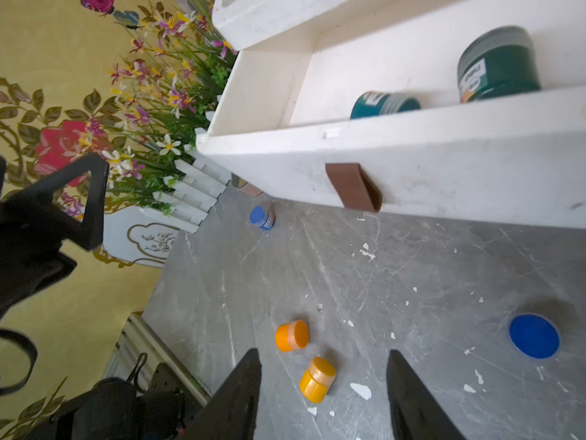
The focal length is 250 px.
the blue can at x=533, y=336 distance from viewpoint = 7.1 in
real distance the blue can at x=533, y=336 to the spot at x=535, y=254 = 3.2 in
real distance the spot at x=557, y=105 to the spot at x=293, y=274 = 13.5 in
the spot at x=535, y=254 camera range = 8.6 in
